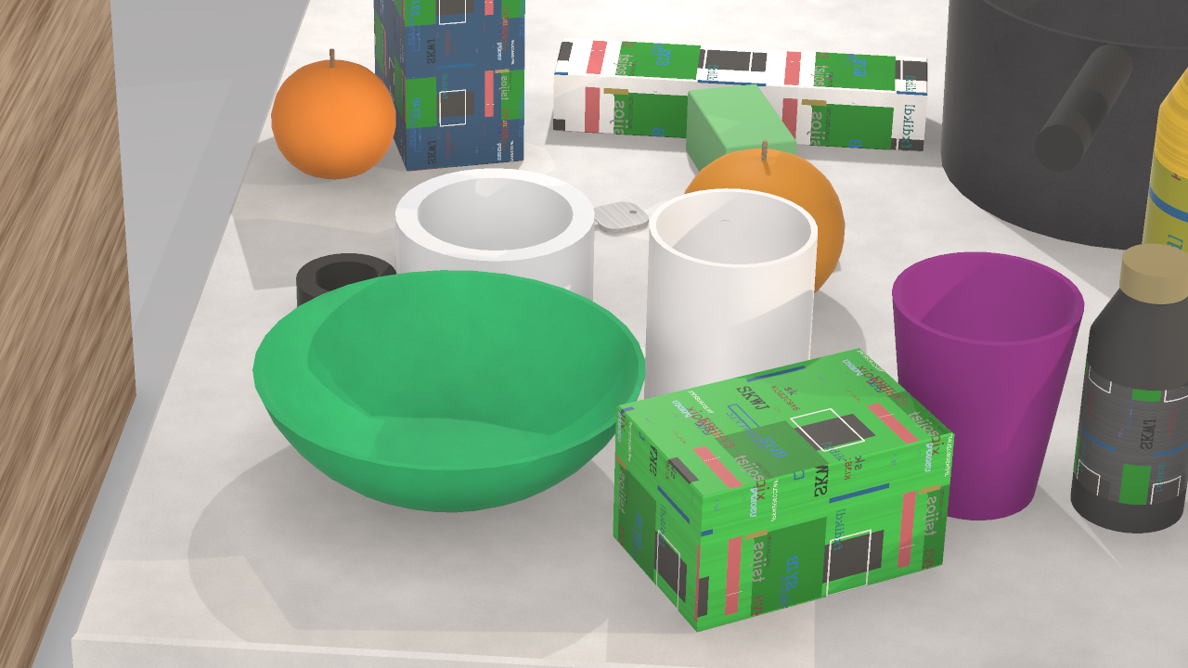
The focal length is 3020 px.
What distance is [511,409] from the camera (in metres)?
1.395

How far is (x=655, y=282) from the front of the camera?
135.5 cm

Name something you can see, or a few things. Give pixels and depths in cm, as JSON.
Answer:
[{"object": "key", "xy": [620, 218], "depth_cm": 156.6}, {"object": "cup", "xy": [987, 378], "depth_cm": 128.4}]

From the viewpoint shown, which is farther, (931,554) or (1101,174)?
(1101,174)

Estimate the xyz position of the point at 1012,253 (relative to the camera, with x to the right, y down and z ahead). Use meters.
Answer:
(0.214, -0.041, 1.548)

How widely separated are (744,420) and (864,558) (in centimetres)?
7.7

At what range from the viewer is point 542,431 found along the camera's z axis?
1379mm

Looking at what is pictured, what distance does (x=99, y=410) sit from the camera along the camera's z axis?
8.523ft

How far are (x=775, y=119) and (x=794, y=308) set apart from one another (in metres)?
0.265

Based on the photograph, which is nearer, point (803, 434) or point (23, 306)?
point (803, 434)

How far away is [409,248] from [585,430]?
0.490 feet

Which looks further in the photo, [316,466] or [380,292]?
[380,292]

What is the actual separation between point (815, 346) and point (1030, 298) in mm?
150

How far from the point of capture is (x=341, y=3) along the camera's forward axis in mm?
1804

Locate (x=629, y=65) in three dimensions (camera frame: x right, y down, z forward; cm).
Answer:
(2.0, -14.7, 165.2)

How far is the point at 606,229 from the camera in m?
1.558

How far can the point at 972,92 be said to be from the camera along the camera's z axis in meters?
1.570

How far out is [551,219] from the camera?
1.503 meters
